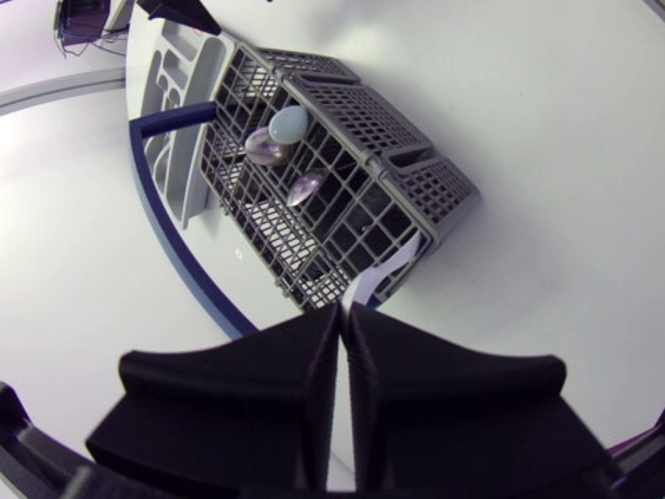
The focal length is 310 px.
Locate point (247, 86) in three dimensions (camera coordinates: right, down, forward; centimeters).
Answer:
(-7.0, -13.0, 22.3)

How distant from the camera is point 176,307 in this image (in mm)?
698

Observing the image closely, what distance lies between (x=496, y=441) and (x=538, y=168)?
0.809 ft

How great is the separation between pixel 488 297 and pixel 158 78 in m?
0.64

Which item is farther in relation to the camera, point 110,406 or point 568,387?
point 110,406

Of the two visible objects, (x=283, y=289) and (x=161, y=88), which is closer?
(x=283, y=289)

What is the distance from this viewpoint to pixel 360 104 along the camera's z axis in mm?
236

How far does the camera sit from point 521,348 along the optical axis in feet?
0.89

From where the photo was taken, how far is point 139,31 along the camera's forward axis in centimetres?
58.9

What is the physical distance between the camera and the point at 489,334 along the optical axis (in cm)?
29.1

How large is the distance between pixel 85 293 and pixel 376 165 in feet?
2.49

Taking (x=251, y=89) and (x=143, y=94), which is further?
(x=143, y=94)

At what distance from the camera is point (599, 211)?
185 millimetres

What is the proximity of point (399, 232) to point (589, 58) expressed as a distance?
0.684 ft

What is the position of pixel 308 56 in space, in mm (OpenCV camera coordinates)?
(-24, -179, 252)

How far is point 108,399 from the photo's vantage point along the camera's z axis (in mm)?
482

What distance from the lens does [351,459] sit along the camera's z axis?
1.955ft

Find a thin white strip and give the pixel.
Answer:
[377, 270]
